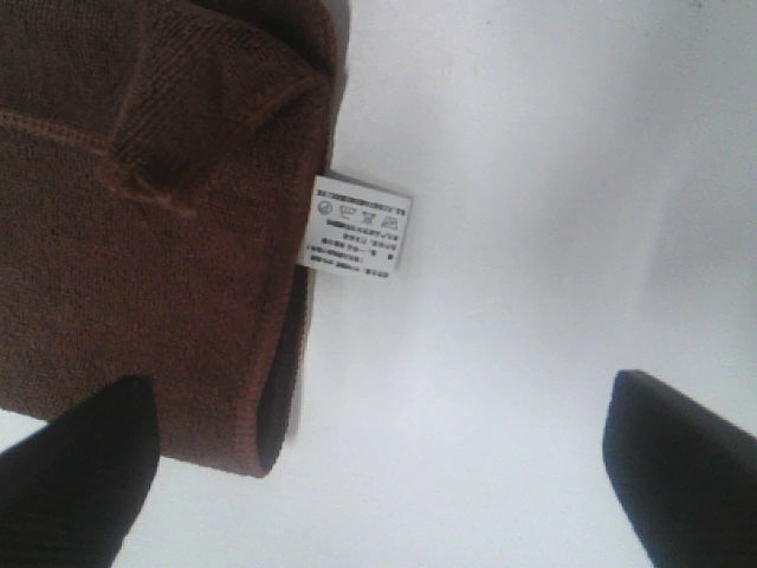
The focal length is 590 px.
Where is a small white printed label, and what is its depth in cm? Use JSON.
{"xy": [357, 224], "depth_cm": 16.0}
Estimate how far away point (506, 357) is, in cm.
17.7
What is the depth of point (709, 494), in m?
0.088
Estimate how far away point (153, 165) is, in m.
0.121
